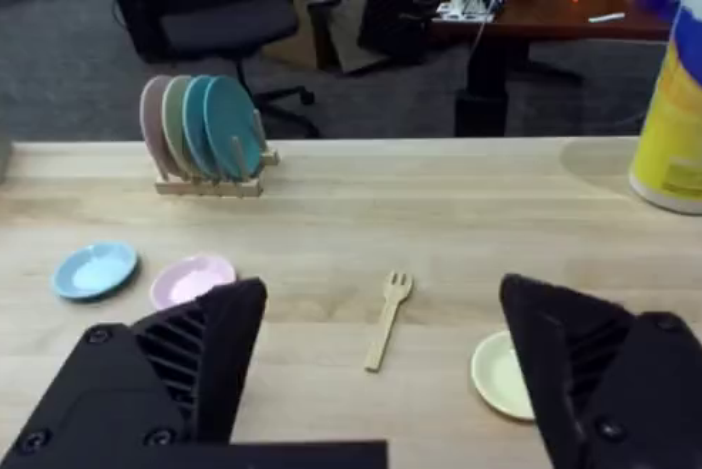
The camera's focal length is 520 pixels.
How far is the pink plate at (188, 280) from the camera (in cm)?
46.4
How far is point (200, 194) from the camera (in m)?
0.61
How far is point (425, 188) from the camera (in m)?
0.60
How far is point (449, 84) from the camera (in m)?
2.81
